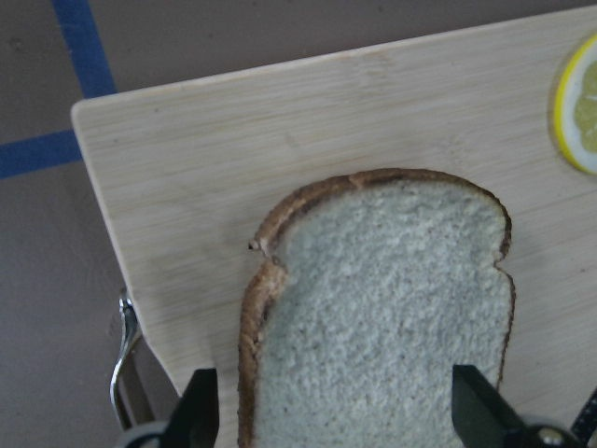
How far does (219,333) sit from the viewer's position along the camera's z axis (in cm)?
15.0

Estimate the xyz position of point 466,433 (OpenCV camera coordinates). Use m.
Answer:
(0.052, 0.067, 0.136)

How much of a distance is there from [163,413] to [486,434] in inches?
4.47

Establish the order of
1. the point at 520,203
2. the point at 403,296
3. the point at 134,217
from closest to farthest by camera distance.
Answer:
the point at 134,217, the point at 403,296, the point at 520,203

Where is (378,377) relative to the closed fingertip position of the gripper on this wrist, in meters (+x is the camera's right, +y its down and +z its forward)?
(0.017, -0.002, 0.000)

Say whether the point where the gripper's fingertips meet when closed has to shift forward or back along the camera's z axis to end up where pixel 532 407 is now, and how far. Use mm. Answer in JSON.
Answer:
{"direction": "forward", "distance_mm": 46}

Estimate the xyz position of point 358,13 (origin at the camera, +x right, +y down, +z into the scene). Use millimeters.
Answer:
(19, -71, 148)

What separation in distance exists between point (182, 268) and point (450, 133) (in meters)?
0.107

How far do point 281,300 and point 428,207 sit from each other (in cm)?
5.9

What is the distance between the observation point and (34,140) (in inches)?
5.13

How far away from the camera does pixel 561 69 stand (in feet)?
0.546

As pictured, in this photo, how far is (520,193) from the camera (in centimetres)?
17.4

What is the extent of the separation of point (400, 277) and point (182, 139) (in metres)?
0.086

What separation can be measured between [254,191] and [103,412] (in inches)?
3.87

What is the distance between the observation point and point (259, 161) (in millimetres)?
141

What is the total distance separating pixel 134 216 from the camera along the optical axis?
0.134 meters

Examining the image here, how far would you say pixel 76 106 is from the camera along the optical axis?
12.4cm

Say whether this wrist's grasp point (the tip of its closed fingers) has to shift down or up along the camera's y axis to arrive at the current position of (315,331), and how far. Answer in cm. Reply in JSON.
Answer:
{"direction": "up", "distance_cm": 2.2}

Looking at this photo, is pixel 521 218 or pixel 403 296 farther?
pixel 521 218

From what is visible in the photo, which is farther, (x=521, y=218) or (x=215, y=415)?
(x=521, y=218)

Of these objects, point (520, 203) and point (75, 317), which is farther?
point (520, 203)

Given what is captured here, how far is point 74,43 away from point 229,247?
3.05 inches

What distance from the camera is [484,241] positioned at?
157mm

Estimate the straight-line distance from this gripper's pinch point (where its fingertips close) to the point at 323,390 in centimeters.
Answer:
0.6

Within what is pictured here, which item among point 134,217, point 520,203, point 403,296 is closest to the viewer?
point 134,217

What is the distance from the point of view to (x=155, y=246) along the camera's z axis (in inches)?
5.41

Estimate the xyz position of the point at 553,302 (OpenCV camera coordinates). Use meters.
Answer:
(0.113, 0.037, 0.194)
